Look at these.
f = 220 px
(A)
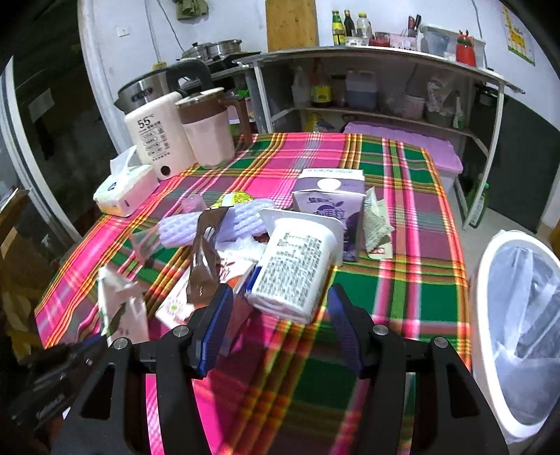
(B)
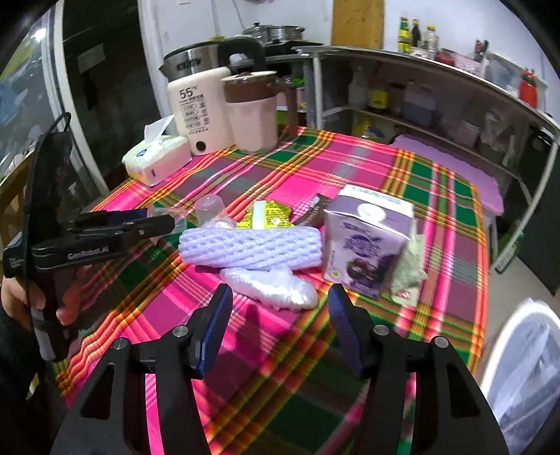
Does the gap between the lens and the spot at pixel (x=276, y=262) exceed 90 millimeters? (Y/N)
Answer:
Y.
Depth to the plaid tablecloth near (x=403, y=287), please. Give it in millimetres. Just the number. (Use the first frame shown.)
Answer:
150
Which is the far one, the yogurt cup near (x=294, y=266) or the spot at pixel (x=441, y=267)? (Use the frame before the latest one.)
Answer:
spot at pixel (x=441, y=267)
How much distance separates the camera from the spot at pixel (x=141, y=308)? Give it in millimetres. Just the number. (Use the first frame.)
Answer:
139
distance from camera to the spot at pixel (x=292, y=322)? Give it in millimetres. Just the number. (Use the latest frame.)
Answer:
146
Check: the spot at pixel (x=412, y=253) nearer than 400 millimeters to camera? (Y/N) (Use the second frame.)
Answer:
Y.
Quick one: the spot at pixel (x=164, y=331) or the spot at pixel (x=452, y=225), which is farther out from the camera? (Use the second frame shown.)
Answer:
spot at pixel (x=452, y=225)
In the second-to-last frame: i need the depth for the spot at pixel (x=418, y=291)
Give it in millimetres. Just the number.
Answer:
143
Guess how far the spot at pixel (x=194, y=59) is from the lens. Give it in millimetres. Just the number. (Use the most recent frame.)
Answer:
251
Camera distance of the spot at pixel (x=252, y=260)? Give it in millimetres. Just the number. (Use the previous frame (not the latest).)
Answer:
161
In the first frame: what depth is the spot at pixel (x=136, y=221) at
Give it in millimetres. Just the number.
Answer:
288
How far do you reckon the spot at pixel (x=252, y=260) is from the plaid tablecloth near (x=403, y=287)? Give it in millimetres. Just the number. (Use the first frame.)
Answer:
123
